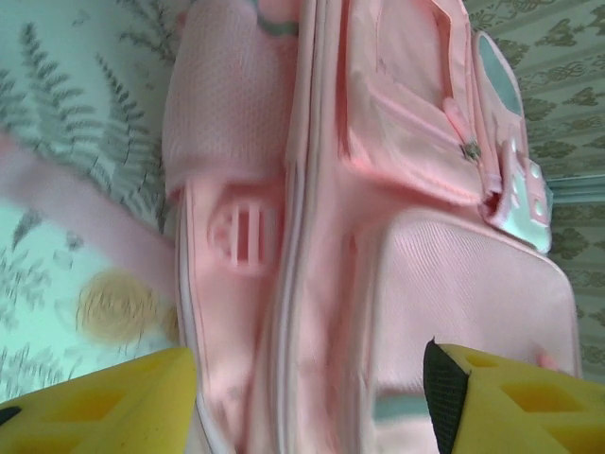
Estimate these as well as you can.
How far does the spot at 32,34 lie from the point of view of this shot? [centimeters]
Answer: Approximately 17.0 cm.
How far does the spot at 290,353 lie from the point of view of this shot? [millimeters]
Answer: The camera is 147 mm from the spot at 290,353.
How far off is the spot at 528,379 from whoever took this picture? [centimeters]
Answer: The spot at 528,379 sits about 7.1 cm away.
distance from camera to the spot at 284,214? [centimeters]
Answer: About 16.1 cm.
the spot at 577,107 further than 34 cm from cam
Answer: yes
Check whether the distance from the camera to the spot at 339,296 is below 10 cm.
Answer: no
